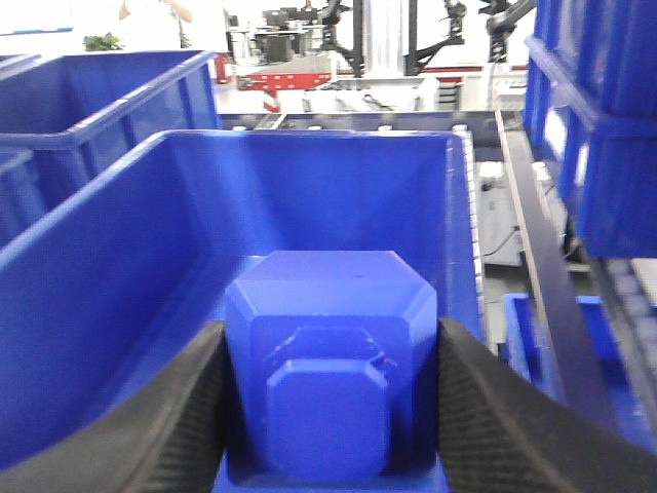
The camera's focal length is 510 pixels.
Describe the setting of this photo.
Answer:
It looks like an indoor robotics workspace with blue bins and metal rails.
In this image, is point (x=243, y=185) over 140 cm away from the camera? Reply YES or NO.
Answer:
NO
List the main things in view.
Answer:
Blue bins, a blue object, dark gripper fingers, metal rails, background equipment
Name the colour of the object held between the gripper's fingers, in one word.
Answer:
Blue
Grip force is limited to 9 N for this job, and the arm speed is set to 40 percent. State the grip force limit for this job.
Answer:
The grip force limit is 9 N.
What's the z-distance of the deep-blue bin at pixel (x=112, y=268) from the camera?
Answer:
approx. 50.4 cm
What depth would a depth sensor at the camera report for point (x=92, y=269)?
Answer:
approx. 47.7 cm
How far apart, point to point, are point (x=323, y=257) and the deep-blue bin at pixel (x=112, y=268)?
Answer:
approx. 41.1 cm
